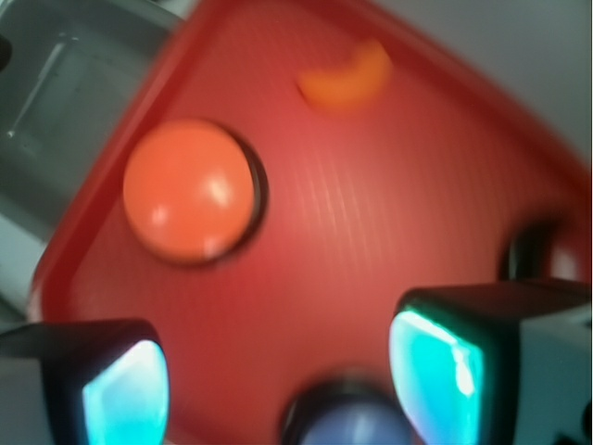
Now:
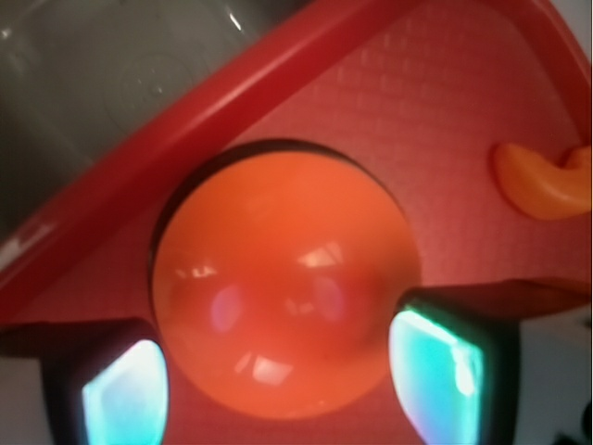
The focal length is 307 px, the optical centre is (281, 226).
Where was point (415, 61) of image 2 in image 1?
[231, 53]
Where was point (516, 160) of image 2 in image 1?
[305, 79]
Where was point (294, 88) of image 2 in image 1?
[171, 96]
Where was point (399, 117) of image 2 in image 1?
[234, 86]
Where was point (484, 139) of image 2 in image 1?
[289, 76]
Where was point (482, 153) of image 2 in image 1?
[290, 84]
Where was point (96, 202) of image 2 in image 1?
[94, 184]
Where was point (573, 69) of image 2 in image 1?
[337, 5]
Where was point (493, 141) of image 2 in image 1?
[295, 74]
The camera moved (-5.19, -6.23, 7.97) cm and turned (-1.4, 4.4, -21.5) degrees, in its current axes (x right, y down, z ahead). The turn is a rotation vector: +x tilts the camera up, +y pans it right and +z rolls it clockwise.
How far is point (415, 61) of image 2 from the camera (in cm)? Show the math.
Same point in image 1: (231, 53)
Lens distortion: too large to triangulate
Estimated depth ≈ 10.9 cm
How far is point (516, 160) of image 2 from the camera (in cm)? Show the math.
Same point in image 1: (305, 79)
Lens distortion: too large to triangulate
Estimated depth ≈ 10.6 cm
